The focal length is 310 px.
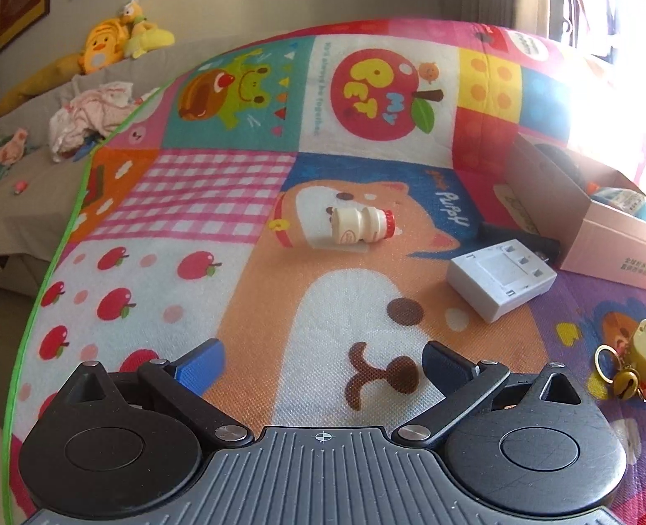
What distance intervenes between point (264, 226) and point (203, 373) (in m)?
0.153

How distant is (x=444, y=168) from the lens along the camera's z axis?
0.360m

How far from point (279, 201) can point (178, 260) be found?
10.9cm

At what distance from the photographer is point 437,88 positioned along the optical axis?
33.8 cm

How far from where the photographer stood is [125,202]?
306 mm

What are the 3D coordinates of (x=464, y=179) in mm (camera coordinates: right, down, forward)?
(171, -101, 338)

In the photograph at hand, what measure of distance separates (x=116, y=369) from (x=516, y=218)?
1.173 feet

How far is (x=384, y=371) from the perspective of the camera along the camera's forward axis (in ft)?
0.481

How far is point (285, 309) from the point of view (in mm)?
179

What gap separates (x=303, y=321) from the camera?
0.172m

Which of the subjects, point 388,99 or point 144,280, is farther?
point 388,99

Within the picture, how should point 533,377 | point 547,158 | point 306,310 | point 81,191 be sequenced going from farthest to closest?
1. point 81,191
2. point 547,158
3. point 306,310
4. point 533,377

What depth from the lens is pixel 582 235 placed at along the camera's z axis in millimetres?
183

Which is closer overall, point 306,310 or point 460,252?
point 306,310

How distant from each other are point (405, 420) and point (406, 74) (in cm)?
38.6

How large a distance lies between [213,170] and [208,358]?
0.284m

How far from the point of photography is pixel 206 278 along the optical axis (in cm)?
19.8

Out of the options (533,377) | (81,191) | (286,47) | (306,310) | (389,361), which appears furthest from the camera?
(286,47)

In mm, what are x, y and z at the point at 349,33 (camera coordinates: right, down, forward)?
(37, -321, 348)

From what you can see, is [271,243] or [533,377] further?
[271,243]

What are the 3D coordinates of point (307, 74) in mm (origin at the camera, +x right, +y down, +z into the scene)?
(-20, -246, 352)

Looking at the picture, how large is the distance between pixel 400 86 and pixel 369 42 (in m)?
0.081

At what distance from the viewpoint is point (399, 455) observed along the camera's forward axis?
5.3 cm
